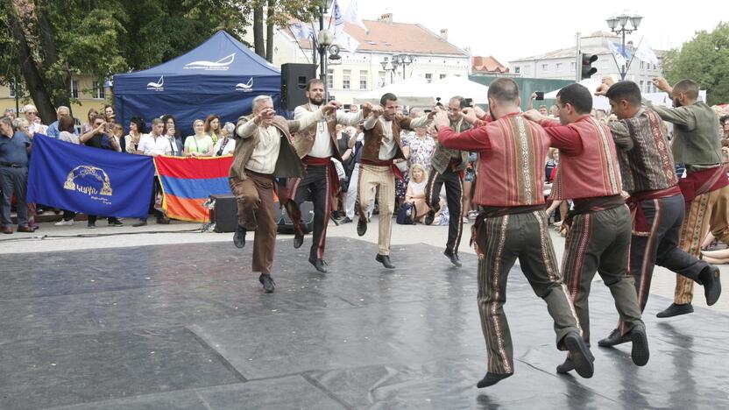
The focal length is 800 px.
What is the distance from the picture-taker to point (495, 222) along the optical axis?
4.66 metres

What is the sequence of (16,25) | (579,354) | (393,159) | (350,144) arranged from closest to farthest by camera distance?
(579,354) < (393,159) < (350,144) < (16,25)

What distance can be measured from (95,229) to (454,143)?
10171 millimetres

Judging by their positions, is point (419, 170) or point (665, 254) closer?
point (665, 254)

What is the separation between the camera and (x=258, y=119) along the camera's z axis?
730 centimetres

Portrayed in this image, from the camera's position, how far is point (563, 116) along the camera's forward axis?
5.14 metres

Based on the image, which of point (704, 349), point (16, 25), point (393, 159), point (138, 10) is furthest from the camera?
point (138, 10)

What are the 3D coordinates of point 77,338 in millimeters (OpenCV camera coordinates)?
(-2134, 994, 5977)

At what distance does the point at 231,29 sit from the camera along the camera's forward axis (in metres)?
28.6

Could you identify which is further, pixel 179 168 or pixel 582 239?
pixel 179 168

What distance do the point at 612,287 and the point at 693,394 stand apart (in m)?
0.89

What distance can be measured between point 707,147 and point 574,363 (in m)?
2.87

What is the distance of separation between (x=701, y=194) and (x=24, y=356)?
210 inches

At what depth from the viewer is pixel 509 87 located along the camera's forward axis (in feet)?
15.7

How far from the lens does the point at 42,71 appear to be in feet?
76.4

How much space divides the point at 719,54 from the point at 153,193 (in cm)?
7192

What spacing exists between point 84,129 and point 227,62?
360cm

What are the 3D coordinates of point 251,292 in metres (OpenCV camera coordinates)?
(-1.09, 0.84, 7.75)

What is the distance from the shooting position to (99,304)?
7.20 meters

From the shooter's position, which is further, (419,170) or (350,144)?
(419,170)

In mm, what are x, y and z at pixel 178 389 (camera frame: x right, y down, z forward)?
(-1097, 1086, 4734)

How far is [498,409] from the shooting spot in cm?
442

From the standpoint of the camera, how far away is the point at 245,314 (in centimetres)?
676
